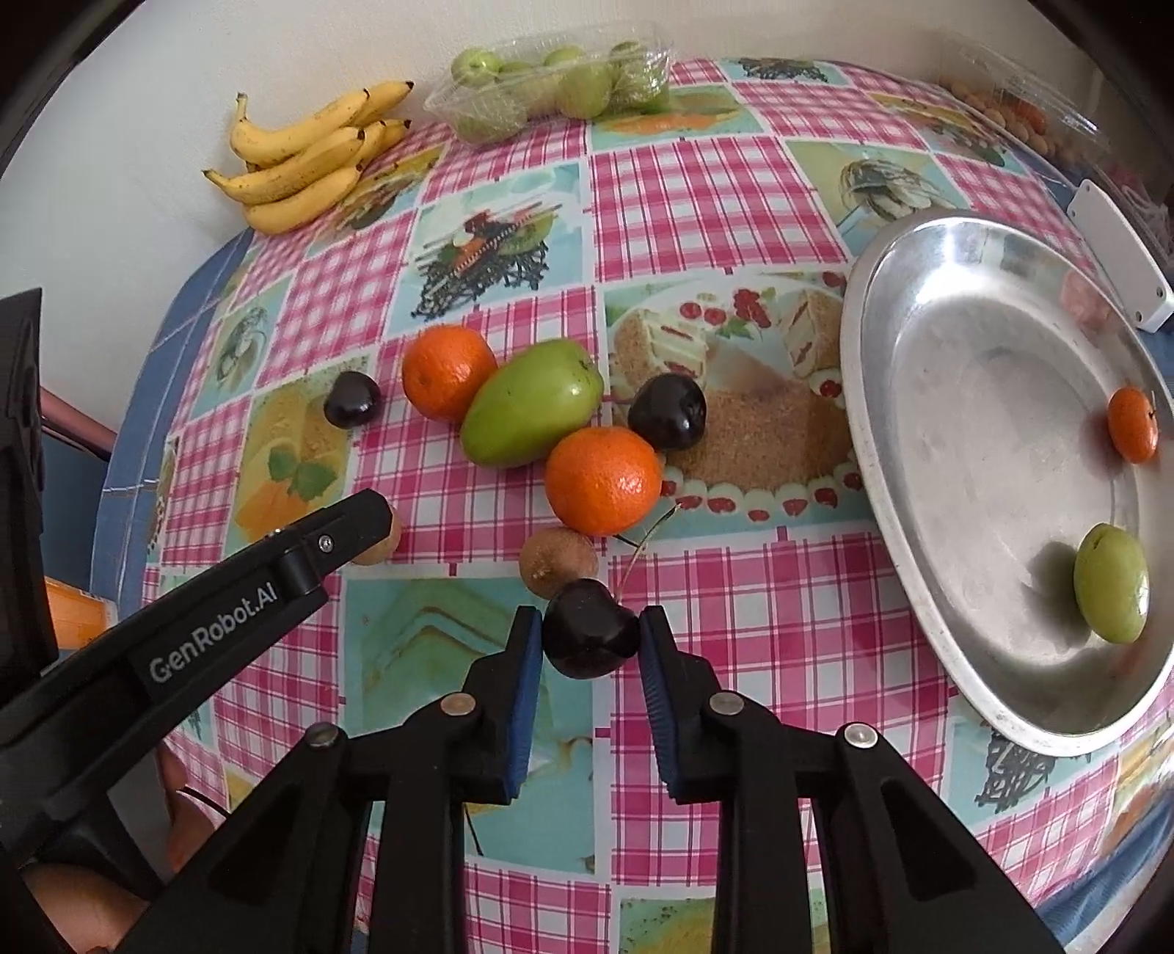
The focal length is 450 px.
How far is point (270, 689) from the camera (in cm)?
18.1
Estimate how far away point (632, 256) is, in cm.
19.5
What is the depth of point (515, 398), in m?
0.148
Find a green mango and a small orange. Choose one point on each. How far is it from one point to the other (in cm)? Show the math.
Green mango: pixel (548, 389), depth ≈ 14.8 cm
Small orange: pixel (601, 472), depth ≈ 13.5 cm
Gap across the image ≈ 3.4 cm
Depth gap = 14.8 - 13.5 = 1.3 cm
Straight-line distance = √(gap across the image² + depth gap²) = √(3.4² + 1.3²) = 3.6 cm
